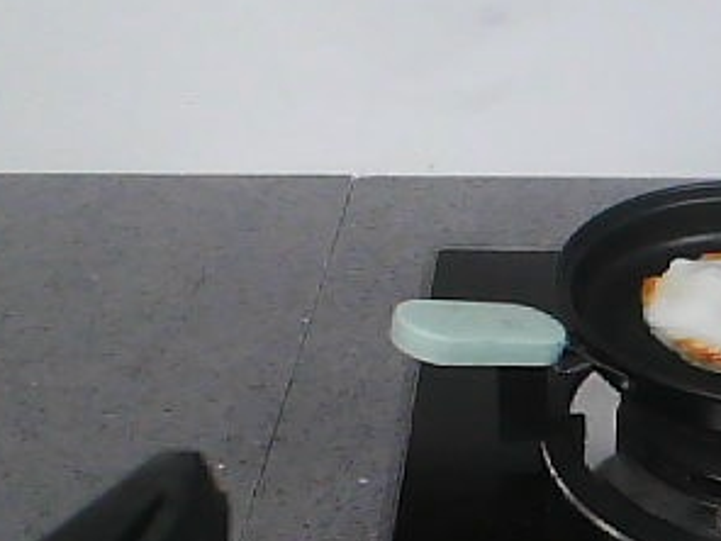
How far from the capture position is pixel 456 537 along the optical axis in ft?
1.55

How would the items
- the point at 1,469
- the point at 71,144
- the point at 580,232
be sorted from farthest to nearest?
the point at 71,144 > the point at 1,469 > the point at 580,232

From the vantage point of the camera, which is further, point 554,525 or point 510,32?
point 510,32

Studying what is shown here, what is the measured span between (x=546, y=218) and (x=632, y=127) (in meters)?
0.09

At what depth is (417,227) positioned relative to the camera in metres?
0.70

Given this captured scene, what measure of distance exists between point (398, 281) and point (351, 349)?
0.222 ft

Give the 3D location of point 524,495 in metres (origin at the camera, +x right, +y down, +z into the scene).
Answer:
(0.067, 0.093, 0.488)

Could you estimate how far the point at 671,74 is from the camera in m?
0.71

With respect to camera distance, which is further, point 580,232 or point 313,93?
point 313,93

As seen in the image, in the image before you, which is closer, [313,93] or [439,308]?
[439,308]

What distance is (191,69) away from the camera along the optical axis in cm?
74.7

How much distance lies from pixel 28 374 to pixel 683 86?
401 mm

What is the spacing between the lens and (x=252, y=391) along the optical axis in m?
0.57

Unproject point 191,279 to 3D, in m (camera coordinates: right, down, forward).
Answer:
(-0.091, 0.005, 0.671)

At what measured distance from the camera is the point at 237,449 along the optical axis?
1.766 ft

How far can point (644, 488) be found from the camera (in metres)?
0.47

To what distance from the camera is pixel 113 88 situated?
76.0cm

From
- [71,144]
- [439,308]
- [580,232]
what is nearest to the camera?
[439,308]

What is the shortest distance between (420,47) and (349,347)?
8.37 inches

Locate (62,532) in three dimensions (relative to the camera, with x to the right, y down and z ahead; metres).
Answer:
(-0.024, 0.021, 0.101)

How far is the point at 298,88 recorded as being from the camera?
2.442 feet

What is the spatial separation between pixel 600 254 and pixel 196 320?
23.0cm

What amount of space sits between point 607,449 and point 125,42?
408 mm
